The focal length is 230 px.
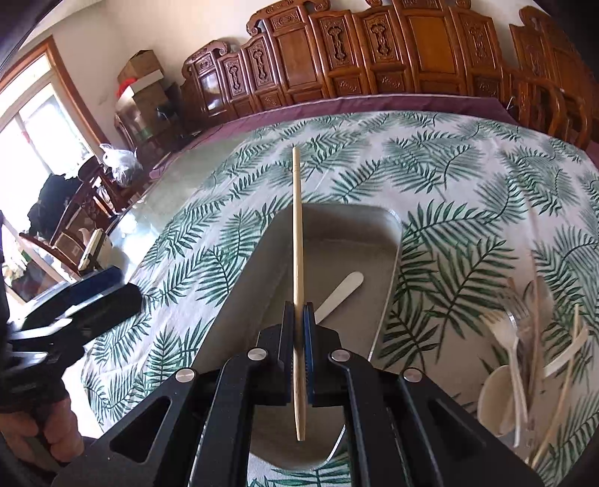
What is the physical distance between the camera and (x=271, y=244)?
0.729ft

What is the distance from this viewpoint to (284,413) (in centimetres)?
15.3

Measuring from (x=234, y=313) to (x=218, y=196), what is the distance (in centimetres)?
29.4

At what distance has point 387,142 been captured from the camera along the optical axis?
1.133 feet

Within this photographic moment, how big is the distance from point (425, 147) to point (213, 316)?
395 millimetres

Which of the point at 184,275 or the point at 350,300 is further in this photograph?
the point at 184,275

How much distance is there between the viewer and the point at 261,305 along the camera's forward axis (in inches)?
8.41

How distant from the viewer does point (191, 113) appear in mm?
1459

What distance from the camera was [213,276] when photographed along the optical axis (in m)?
0.281

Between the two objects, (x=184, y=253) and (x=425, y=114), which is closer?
(x=184, y=253)

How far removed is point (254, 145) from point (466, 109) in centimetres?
78.8

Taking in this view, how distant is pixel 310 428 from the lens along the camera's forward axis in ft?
0.461

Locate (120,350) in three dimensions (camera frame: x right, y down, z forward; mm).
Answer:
(-275, 152, 254)

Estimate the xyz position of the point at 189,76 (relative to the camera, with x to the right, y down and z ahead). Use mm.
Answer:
(-829, -1342, 1220)

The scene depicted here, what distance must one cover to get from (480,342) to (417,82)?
3.650 ft

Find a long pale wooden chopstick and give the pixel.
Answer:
(298, 240)

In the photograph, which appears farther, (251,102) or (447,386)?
(251,102)

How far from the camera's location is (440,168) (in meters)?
0.267
